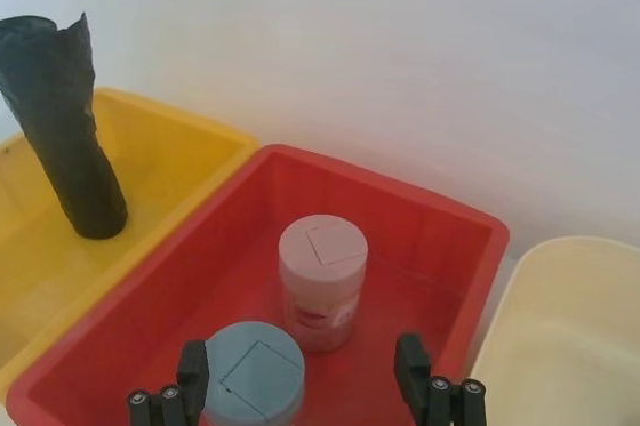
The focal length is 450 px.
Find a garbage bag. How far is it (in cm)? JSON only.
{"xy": [40, 63], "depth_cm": 27.4}
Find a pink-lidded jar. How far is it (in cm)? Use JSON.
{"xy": [324, 249], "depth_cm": 26.2}
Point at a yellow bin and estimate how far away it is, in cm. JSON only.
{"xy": [7, 276], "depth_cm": 36.8}
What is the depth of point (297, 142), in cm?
42.0
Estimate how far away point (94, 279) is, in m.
0.368
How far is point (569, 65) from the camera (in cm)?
26.9
